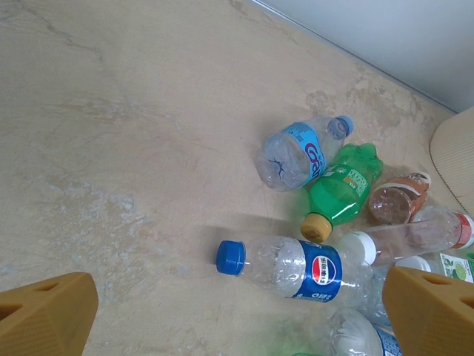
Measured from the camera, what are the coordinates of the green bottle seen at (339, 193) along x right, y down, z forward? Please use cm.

(11.8, 1.9, 32.2)

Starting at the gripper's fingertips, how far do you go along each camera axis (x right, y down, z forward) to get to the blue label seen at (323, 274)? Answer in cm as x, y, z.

(8.2, 5.6, 17.2)

